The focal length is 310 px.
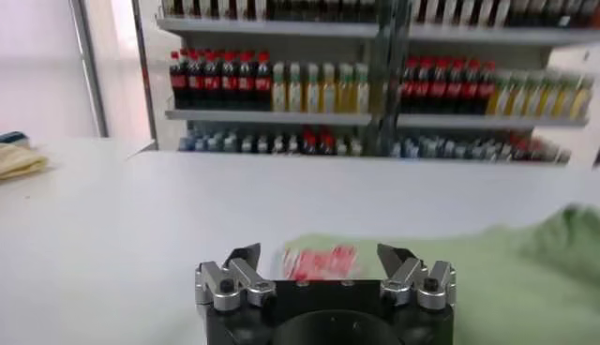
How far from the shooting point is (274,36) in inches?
57.10

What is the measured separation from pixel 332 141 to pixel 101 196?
1058mm

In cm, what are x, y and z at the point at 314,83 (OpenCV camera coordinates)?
(4.8, -38.3, 129.0)

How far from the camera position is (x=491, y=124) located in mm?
1367

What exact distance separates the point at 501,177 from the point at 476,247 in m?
0.263

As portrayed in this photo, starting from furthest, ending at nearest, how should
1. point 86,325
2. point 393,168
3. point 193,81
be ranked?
1. point 193,81
2. point 393,168
3. point 86,325

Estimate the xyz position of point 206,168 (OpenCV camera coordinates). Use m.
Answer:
(-0.161, -0.012, 0.515)

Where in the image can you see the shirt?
(526, 272)

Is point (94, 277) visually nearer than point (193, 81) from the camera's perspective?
Yes

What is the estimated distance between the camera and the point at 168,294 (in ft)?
0.873

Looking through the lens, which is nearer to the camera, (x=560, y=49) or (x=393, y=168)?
(x=393, y=168)

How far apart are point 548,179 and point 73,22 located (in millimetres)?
2196

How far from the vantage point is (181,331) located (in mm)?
235

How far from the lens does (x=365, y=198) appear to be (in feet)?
1.473

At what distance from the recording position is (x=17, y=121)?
5.481ft

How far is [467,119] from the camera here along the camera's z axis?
51.82 inches

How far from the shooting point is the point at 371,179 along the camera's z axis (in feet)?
1.670

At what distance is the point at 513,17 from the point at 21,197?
165.4cm
